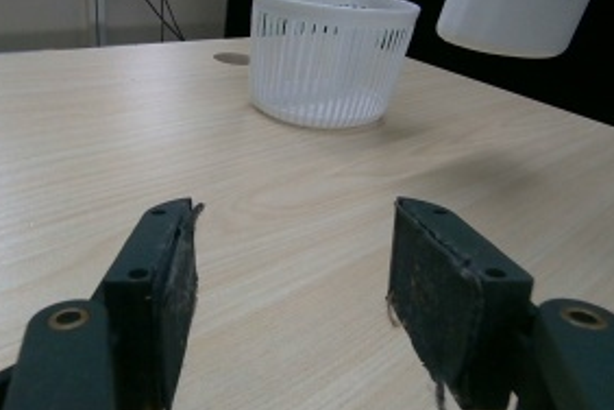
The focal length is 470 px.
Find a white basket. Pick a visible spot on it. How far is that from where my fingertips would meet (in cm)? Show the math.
Where the fingertips would meet: at (297, 232), depth ≈ 11.4 cm
White basket: at (329, 31), depth ≈ 34.0 cm
Ahead = object depth - fingertip depth = 34.0 - 11.4 = 22.6 cm
Right of the fingertips ≈ 4.2 cm
Down from the fingertips ≈ -12.9 cm
Distance = sqrt(ahead^2 + right^2 + down^2) = sqrt(22.6^2 + 4.2^2 + (-12.9)^2) = 26.4 cm
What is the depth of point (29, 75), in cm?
42.0
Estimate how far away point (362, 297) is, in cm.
21.9
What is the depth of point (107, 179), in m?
0.282
